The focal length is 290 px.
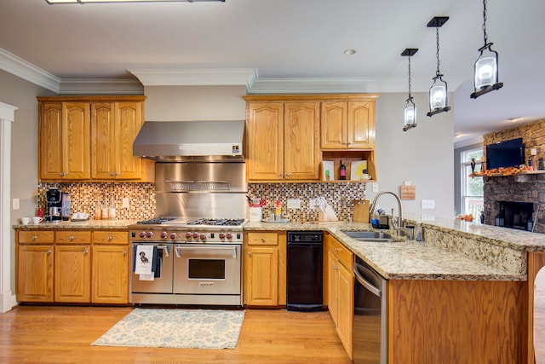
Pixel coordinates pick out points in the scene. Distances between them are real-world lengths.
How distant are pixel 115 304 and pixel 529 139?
7.52 metres

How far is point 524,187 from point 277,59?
584cm

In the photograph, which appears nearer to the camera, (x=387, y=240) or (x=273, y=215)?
(x=387, y=240)

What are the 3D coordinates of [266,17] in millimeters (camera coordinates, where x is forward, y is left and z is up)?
(2271, 50, 1297)

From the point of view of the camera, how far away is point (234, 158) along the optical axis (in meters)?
3.48

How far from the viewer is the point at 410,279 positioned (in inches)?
55.8

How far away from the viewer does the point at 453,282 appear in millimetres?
1429

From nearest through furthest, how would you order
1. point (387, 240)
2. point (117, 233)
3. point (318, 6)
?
1. point (318, 6)
2. point (387, 240)
3. point (117, 233)

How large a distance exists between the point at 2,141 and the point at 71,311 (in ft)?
6.25

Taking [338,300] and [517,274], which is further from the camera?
[338,300]

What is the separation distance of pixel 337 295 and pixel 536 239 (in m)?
1.38

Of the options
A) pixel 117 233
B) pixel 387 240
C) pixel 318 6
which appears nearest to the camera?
pixel 318 6

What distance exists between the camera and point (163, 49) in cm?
281

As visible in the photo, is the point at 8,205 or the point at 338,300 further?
the point at 8,205

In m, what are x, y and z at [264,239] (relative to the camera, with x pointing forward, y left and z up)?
(3.05, 0.09, -0.61)

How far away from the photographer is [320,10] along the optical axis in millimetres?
2184

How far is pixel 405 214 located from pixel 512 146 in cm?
477

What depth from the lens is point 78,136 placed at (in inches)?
134

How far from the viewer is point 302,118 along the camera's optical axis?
132 inches

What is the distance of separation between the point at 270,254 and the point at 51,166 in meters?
2.77

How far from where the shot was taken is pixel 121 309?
3.05 metres

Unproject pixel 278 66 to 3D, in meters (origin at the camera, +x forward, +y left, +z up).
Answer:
(3.17, -0.06, 1.28)

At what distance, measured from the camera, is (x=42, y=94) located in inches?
137
